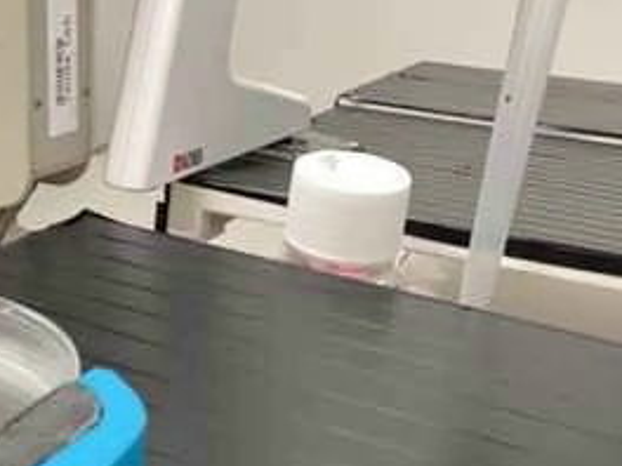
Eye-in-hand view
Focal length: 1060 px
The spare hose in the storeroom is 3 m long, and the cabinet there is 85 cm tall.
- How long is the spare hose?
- 3 m
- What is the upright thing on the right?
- It is a pale, translucent post or tube.
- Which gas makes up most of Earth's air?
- Nitrogen
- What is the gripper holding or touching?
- It seems to be holding a clear, round-edged object that looks like a dish.
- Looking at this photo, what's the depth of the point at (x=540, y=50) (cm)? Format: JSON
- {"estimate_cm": 34.0}
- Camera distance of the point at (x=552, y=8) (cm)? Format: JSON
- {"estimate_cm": 33.9}
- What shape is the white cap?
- The white cap is a short cylinder with a rounded top edge.
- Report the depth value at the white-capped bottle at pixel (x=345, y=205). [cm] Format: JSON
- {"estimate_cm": 34.7}
